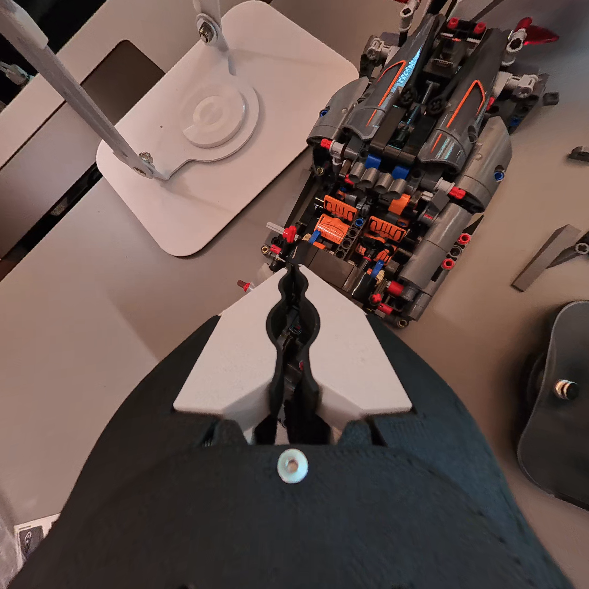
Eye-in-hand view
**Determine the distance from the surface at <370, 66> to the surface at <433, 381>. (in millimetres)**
215

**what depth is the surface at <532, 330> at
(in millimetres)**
161

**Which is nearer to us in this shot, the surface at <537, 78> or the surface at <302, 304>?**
surface at <302, 304>

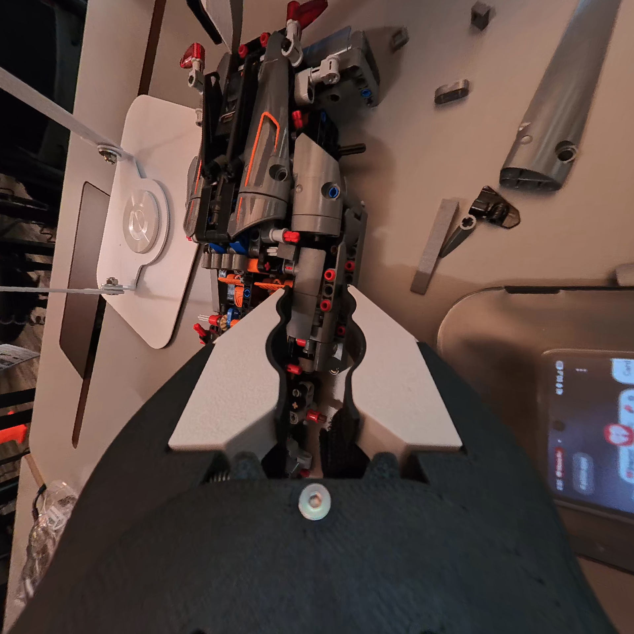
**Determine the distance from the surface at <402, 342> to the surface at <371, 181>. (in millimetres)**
114

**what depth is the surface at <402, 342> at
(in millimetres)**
94

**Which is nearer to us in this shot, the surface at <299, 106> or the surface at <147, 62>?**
surface at <299, 106>

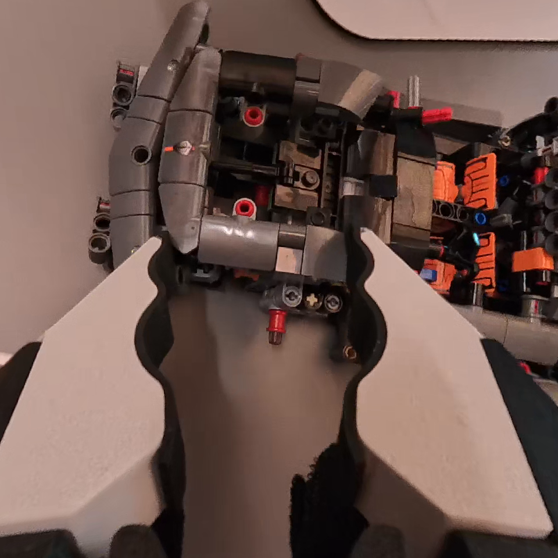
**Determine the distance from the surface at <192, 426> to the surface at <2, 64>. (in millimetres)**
147

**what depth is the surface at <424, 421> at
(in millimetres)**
76

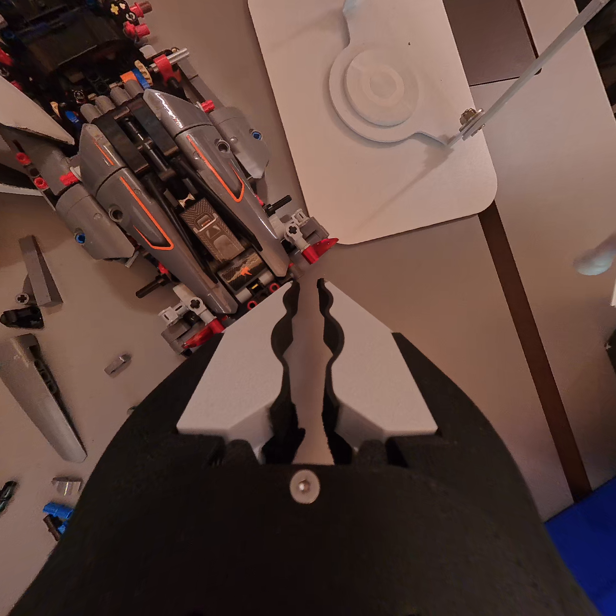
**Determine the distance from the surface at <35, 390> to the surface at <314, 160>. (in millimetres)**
240

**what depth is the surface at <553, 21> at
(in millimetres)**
248

